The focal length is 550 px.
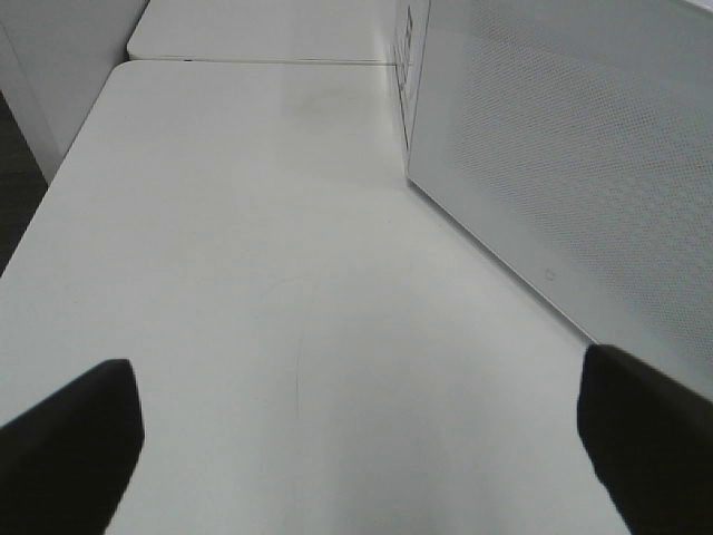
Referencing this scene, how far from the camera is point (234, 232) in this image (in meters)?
0.502

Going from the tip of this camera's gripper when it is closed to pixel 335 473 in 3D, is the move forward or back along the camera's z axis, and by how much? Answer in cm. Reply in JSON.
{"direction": "forward", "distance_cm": 23.7}

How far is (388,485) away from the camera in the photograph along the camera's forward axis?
13.88 inches

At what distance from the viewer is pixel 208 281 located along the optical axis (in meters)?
0.463

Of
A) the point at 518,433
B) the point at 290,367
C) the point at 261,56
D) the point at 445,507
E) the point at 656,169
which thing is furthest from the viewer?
the point at 261,56

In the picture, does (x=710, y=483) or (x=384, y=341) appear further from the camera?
(x=384, y=341)

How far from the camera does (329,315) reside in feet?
1.449

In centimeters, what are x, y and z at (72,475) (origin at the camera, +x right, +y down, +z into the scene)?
(-4.8, 4.0, 9.5)

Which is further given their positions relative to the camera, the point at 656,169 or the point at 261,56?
the point at 261,56

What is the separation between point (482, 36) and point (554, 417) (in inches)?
10.68

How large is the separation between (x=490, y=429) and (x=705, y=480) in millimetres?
315

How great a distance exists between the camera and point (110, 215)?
0.513m

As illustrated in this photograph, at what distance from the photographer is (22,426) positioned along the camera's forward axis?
0.089m

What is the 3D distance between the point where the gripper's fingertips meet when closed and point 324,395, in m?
0.285

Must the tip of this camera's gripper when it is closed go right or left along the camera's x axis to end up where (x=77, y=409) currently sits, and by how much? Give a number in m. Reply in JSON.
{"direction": "left", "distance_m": 0.048}

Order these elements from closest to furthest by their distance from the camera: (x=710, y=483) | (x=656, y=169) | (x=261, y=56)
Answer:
(x=710, y=483) → (x=656, y=169) → (x=261, y=56)

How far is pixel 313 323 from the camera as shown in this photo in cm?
43.6

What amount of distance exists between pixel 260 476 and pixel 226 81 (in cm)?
47.7

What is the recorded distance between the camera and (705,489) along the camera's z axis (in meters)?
0.082

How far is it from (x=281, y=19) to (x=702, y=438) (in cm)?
79.5

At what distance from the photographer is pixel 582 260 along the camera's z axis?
394mm

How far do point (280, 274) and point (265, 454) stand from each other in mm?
154

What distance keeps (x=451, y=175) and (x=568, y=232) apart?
124mm

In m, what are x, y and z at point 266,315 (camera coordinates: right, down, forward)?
(-0.070, 0.058, 0.440)

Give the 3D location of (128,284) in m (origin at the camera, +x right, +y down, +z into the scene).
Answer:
(-0.187, 0.034, 0.459)

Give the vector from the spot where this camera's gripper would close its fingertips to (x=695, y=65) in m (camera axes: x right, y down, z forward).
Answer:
(0.168, -0.119, 0.152)
